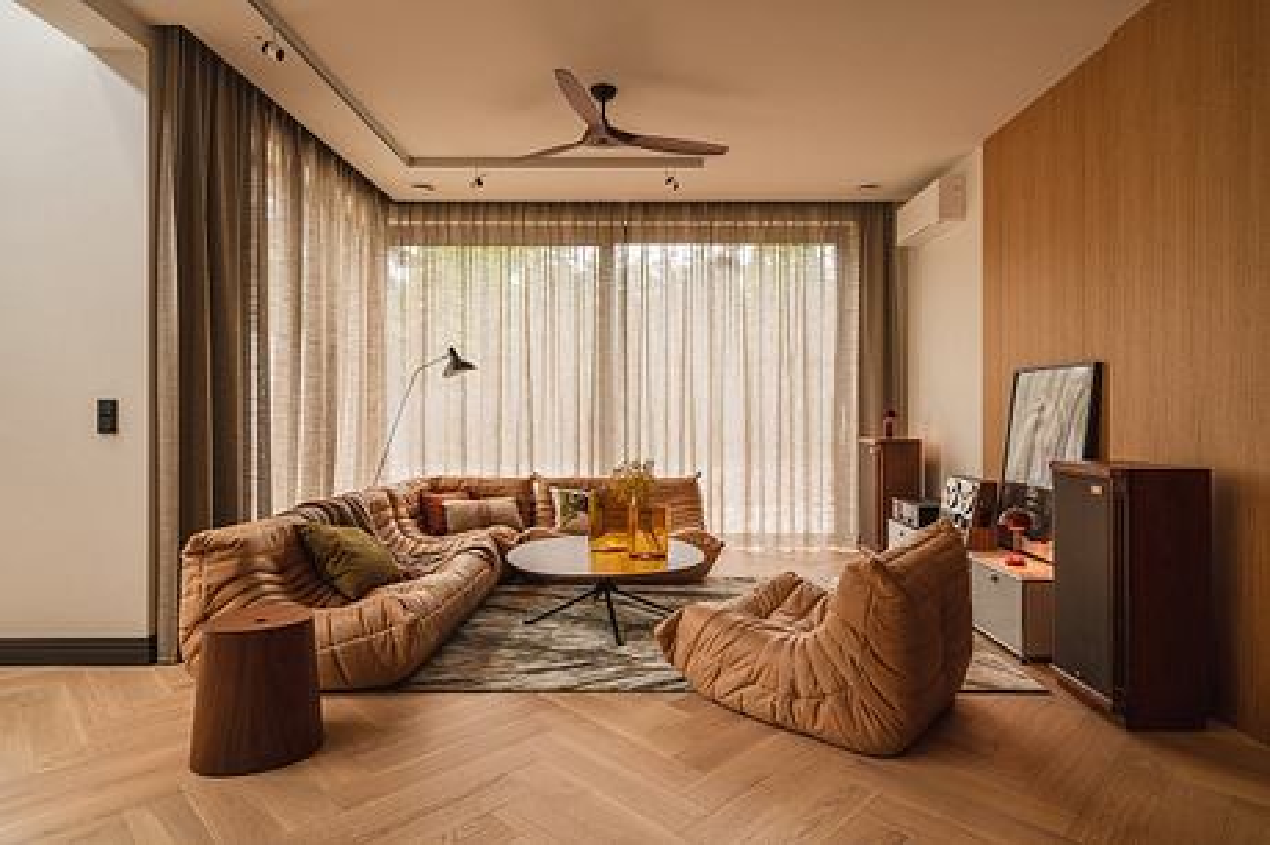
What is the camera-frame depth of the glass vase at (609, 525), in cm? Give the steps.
Edges: (608, 492), (607, 552)
True span parallel to the image plane ≈ 31.9 cm
Apparent span = √((608 − 607)² + (552 − 492)²) = 60 px
Focal length ≈ 710 px
Depth = focal length × true span ÷ apparent span = 710 × 31.9 ÷ 60 = 377.5 cm
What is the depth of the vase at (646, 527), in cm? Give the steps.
Edges: (648, 502), (648, 560)
True span parallel to the image plane ≈ 29.3 cm
Apparent span = 560 − 502 = 58 px
Depth = focal length × true span ÷ apparent span = 710 × 29.3 ÷ 58 = 358.7 cm
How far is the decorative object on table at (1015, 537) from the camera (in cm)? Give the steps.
Edges: (1017, 507), (1009, 564)
True span parallel to the image plane ≈ 30.3 cm
Apparent span = √((1017 − 1009)² + (564 − 507)²) = 58 px
Depth = focal length × true span ÷ apparent span = 710 × 30.3 ÷ 58 = 370.9 cm
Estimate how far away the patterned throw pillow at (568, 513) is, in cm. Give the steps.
Edges: (570, 487), (570, 533)
True span parallel to the image plane ≈ 31.6 cm
Apparent span = 533 − 487 = 46 px
Depth = focal length × true span ÷ apparent span = 710 × 31.6 ÷ 46 = 487.7 cm
